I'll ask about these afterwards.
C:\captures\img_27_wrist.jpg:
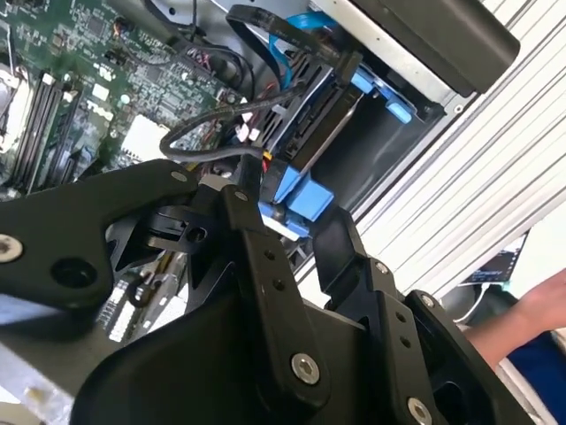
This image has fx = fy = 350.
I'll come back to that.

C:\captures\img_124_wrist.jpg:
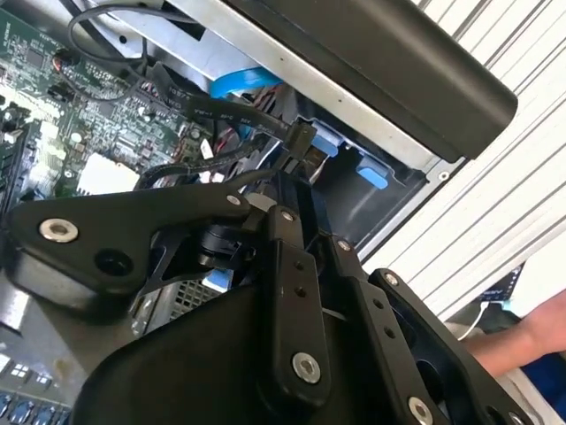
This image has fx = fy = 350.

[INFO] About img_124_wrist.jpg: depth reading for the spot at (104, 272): 3 in
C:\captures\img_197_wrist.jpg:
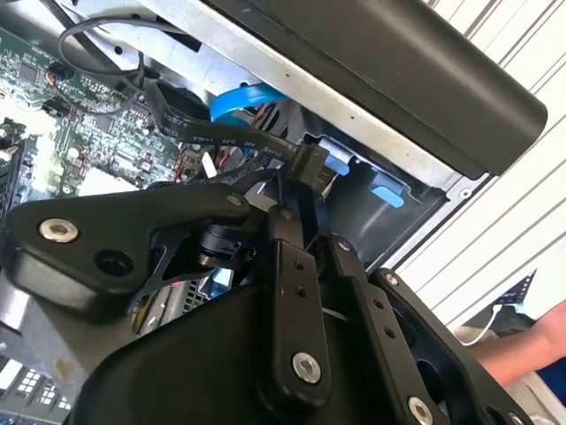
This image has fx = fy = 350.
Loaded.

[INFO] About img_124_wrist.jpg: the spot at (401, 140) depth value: 6 in
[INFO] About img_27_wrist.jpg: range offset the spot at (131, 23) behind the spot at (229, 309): 9 in
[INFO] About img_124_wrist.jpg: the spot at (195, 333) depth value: 3 in
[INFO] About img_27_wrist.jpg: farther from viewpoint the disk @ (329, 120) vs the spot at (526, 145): the spot at (526, 145)
